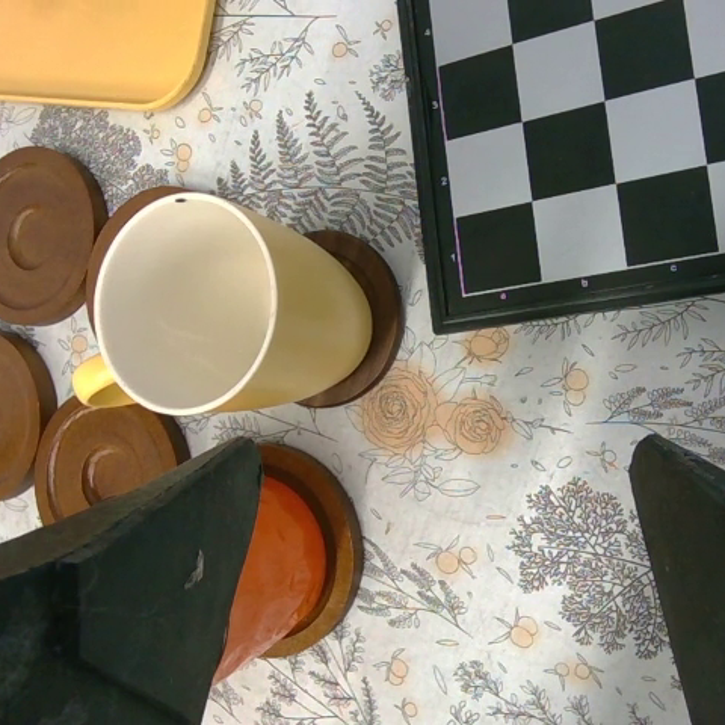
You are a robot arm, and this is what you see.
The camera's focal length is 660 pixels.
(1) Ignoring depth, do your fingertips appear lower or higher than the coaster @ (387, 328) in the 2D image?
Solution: Lower.
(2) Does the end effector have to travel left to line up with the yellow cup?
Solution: Yep.
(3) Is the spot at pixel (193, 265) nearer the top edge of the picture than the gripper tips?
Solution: Yep.
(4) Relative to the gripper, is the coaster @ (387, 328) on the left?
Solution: Yep.
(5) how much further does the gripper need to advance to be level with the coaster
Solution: 5.4 inches.
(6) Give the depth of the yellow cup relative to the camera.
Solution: 10.7 inches.
